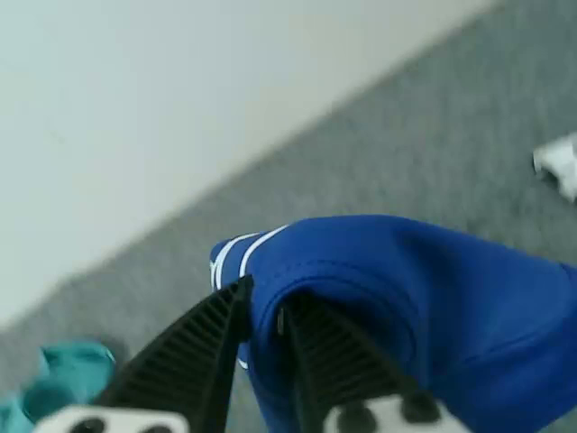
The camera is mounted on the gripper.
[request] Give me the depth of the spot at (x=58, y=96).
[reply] 44.8 cm
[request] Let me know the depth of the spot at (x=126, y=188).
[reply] 55.9 cm
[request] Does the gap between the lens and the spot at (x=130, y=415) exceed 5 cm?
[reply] yes
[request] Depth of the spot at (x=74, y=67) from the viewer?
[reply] 43.4 cm
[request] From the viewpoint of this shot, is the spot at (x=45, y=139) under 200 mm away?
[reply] no
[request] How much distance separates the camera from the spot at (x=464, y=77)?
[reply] 49.7 cm
